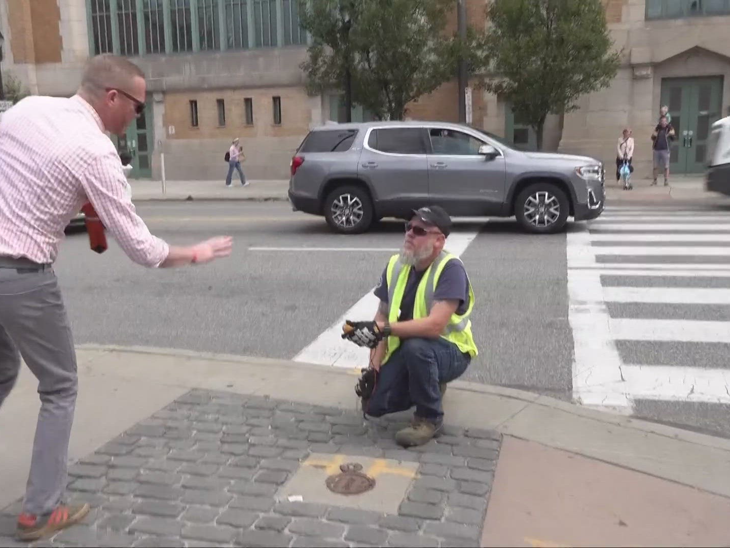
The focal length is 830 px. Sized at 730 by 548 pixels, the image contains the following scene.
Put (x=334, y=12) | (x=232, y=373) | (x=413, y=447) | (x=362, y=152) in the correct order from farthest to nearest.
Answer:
1. (x=334, y=12)
2. (x=362, y=152)
3. (x=232, y=373)
4. (x=413, y=447)

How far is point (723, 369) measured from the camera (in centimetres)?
595

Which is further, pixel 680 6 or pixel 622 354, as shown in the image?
pixel 680 6

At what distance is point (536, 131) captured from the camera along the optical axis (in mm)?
20778

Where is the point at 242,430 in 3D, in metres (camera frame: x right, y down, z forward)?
(-0.68, 0.87, 4.59)

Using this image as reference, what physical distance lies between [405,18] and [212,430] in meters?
17.2

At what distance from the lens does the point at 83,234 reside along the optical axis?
14.0 metres

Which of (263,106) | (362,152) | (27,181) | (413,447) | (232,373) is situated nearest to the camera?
(27,181)

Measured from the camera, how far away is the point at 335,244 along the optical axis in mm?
11829

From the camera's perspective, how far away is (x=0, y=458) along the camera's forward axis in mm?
4217

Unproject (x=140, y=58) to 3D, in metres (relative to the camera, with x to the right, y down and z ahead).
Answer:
(-7.92, -7.58, 29.03)

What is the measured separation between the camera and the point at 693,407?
5.24 meters

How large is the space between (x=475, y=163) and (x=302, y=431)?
864 cm

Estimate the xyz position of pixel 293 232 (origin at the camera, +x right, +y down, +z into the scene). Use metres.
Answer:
(-1.16, -0.68, 13.42)

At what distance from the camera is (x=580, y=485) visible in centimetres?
392

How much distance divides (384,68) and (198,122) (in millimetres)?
9972

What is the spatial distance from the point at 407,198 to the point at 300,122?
1533cm

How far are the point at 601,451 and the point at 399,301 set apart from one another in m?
1.31

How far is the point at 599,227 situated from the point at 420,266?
369 inches

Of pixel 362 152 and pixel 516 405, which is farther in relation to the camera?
pixel 362 152

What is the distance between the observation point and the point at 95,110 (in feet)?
10.7

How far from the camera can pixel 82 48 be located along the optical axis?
29.7m

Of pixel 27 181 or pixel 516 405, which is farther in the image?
pixel 516 405
